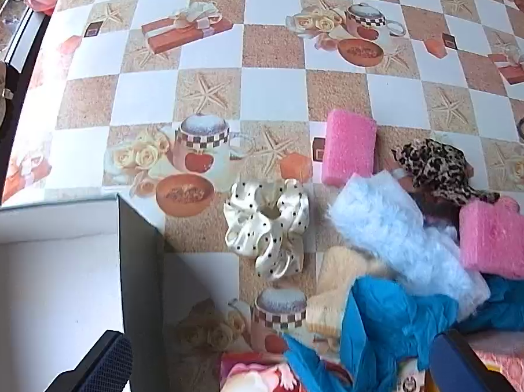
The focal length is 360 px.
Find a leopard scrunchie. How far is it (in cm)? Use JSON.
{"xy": [436, 169], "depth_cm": 28.5}
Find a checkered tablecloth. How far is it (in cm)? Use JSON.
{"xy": [265, 11], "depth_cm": 35.4}
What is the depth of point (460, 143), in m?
0.345
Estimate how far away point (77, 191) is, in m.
0.303
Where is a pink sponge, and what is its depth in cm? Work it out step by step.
Location: (348, 145)
Edge pixels: (324, 146), (374, 151)
Size in pixels = sqrt((374 - 324)^2 + (151 - 146)^2) = 50 px
Physical size ≈ 4.6 cm
Depth = focal length * physical size / size in pixels = 360 * 4.6 / 50 = 33.1 cm
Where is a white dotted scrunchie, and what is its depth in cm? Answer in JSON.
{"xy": [265, 224], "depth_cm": 25.2}
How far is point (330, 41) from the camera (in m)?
0.353
